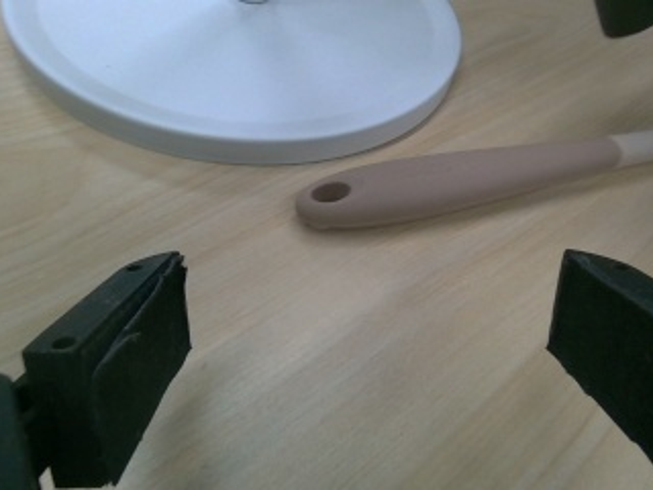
[request] Jaw opening for the pale handle?
[reply] Approximately 19 millimetres.
